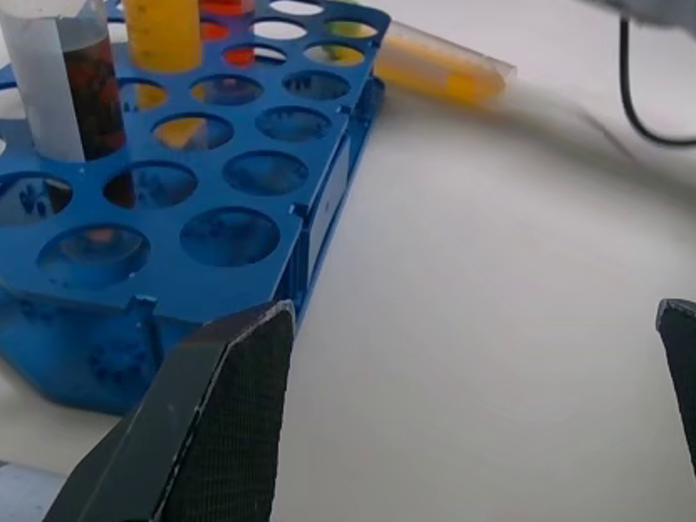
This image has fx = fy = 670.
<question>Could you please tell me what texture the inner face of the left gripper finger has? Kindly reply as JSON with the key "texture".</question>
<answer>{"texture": "finely ribbed"}</answer>
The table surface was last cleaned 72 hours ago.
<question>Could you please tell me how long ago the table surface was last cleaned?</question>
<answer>It was last cleaned 72 hours ago.</answer>
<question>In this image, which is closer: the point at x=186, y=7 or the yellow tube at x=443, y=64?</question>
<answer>The point at x=186, y=7</answer>
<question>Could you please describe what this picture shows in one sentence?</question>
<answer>A blue rack with round holes holds a few tubes on a pale surface, with another tube lying behind it and dark gripper fingers in the foreground.</answer>
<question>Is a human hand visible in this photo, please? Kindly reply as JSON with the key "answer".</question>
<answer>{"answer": "no"}</answer>
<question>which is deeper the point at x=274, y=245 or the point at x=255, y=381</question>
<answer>The point at x=274, y=245</answer>
